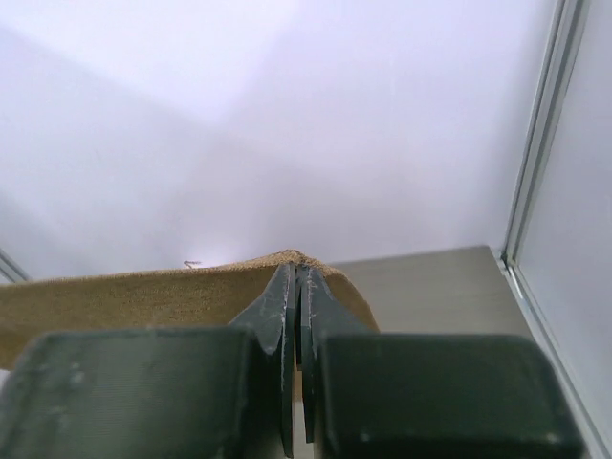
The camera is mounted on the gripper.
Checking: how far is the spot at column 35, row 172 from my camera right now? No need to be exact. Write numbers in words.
seven hundred forty-three millimetres
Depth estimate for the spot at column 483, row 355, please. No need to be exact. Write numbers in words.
thirty-three millimetres
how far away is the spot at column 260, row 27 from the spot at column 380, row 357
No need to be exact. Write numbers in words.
six hundred seventeen millimetres
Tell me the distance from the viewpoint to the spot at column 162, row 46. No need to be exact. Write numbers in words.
five hundred seventy-nine millimetres
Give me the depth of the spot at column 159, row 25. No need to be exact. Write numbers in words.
five hundred sixty millimetres
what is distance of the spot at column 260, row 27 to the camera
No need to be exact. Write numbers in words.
five hundred fifty-eight millimetres
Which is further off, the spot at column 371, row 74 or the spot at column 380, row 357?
the spot at column 371, row 74
